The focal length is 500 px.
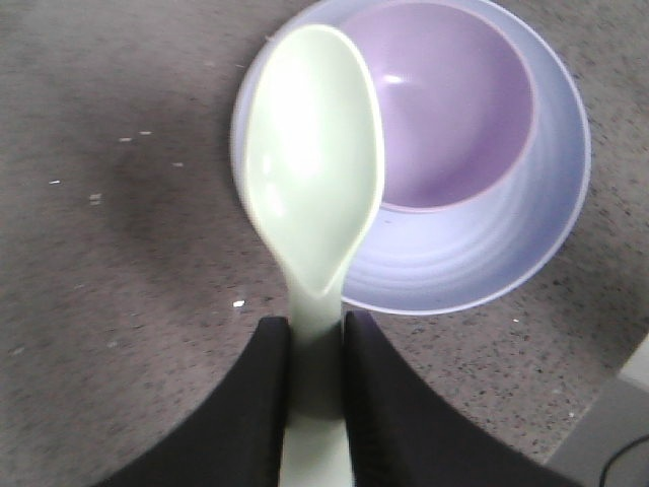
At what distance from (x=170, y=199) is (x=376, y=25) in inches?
6.86

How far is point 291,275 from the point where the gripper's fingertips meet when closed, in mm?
18

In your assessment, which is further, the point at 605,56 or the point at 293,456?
the point at 605,56

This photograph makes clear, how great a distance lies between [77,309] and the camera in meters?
0.33

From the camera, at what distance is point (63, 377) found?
31.8 cm

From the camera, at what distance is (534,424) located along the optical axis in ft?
0.99

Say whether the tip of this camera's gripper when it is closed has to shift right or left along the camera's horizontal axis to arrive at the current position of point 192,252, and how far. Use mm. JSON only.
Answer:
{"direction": "left", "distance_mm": 80}

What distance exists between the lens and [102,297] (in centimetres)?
32.9

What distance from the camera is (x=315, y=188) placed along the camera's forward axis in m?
0.13

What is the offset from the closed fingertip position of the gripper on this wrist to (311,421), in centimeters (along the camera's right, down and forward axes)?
(0.0, 1.4, -1.0)

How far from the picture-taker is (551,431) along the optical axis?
0.992 ft

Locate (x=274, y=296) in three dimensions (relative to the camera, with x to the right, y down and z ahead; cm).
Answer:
(-2.4, 4.9, 32.6)

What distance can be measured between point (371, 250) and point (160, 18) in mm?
233

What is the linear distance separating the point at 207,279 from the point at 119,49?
0.605 feet

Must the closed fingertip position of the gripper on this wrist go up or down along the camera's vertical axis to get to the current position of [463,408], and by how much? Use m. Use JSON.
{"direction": "down", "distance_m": 0.084}

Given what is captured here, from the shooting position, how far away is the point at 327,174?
0.13 metres

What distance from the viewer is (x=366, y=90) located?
0.447 ft

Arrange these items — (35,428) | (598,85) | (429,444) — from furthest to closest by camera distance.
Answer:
(598,85)
(35,428)
(429,444)

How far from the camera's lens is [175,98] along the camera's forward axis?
1.177 feet

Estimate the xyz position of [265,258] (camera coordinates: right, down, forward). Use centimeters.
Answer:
(-3.1, 2.4, 33.2)

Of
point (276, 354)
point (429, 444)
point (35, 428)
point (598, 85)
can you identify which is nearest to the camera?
point (429, 444)

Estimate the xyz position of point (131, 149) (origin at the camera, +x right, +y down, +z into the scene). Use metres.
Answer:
(-0.126, -0.050, 0.351)

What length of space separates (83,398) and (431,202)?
0.807 ft

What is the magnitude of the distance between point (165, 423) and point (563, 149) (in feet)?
1.01

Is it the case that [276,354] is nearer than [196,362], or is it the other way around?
[276,354]

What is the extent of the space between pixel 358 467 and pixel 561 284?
0.896 feet
